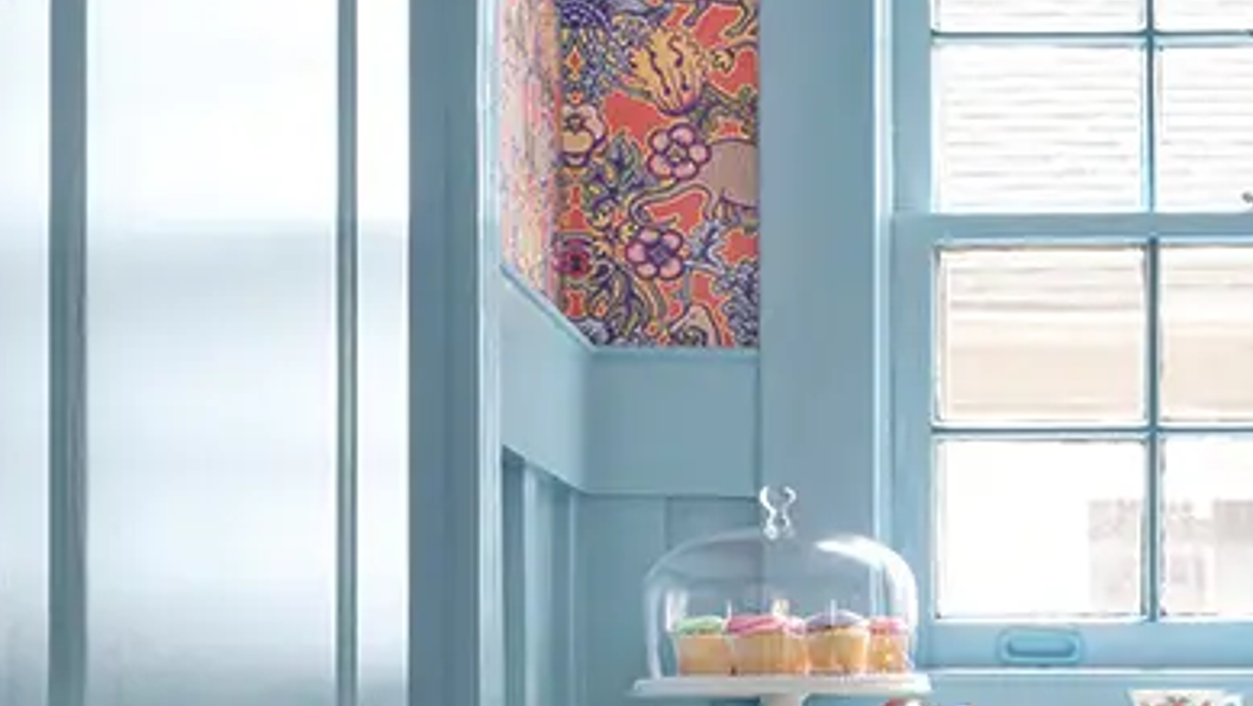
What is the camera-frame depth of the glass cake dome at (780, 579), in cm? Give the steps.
Edges: (645, 589), (918, 589)
Real size across the line of sight ≈ 32.3 cm
Apparent size = 918 - 645 = 273 px
Focal length ≈ 3450 px
Depth = focal length * real size / apparent size = 3450 * 32.3 / 273 = 408.2 cm
